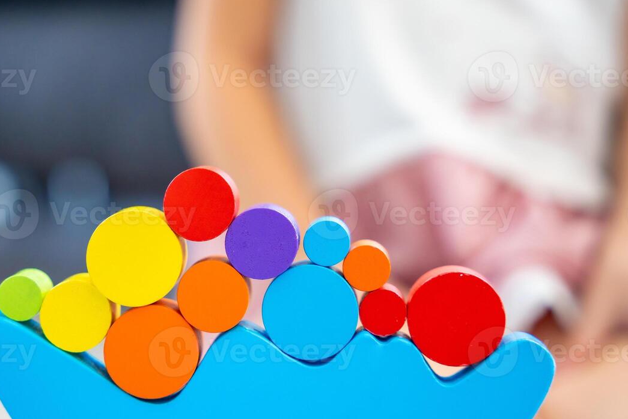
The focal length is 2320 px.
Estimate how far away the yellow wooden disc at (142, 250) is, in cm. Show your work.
Endpoints: (85, 256), (186, 256)
Actual size ≈ 4.0 cm
Apparent size = 186 − 85 = 101 px
Distance = focal length × actual size / apparent size = 2320 × 4.0 / 101 = 91.9 cm
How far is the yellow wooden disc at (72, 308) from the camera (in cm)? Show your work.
Endpoints: (47, 339), (102, 293)
Actual size ≈ 2.8 cm
Apparent size = √((102 − 47)² + (339 − 293)²) = 72 px
Distance = focal length × actual size / apparent size = 2320 × 2.8 / 72 = 90.2 cm
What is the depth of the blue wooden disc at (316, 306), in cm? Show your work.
Endpoints: (309, 262), (309, 362)
Actual size ≈ 4.0 cm
Apparent size = 362 − 262 = 100 px
Distance = focal length × actual size / apparent size = 2320 × 4.0 / 100 = 92.8 cm
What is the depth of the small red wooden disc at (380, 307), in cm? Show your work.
Endpoints: (385, 284), (385, 337)
Actual size ≈ 2.1 cm
Apparent size = 337 − 284 = 53 px
Distance = focal length × actual size / apparent size = 2320 × 2.1 / 53 = 91.9 cm
